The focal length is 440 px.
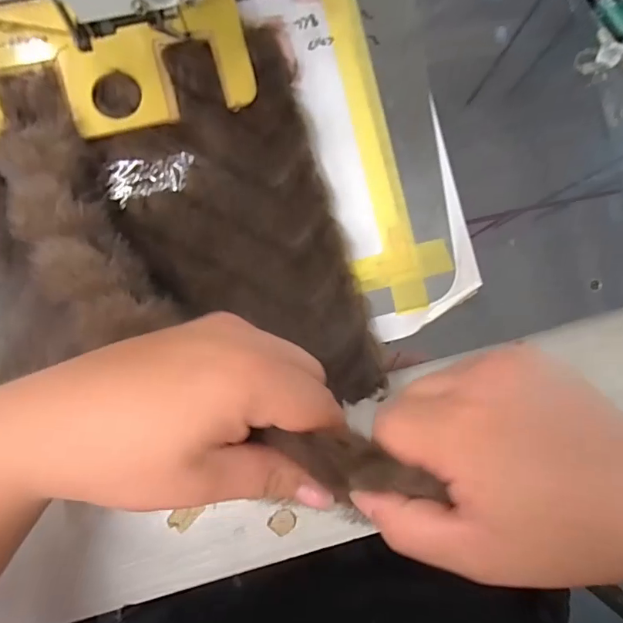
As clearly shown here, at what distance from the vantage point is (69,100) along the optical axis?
30.3cm

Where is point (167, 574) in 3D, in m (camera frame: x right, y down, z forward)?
(-0.104, 0.192, 0.311)

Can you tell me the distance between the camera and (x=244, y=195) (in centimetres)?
30.2

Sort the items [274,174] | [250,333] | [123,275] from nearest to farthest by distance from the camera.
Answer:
1. [250,333]
2. [123,275]
3. [274,174]

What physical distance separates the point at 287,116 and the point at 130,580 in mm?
346

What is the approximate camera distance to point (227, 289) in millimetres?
293

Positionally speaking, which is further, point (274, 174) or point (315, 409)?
point (274, 174)

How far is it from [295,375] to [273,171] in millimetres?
167

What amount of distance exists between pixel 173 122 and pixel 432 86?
0.605ft

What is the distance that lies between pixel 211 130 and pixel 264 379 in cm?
20.3

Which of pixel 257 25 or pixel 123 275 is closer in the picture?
pixel 123 275

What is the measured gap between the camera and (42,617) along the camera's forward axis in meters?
0.306

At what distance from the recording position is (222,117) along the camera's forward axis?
30.7 centimetres

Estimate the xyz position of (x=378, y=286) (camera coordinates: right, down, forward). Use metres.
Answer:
(0.048, -0.017, 0.309)

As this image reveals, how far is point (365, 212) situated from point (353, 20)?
0.137 m

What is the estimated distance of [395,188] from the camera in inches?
12.40

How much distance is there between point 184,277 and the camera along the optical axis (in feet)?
0.956

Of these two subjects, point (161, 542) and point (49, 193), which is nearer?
point (49, 193)

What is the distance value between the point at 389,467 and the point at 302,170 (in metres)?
0.204

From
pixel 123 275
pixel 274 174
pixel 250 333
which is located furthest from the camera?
pixel 274 174

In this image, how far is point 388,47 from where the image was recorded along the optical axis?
1.064ft

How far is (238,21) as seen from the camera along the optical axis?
0.313 meters

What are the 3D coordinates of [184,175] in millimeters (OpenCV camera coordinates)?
(-85, -91, 305)
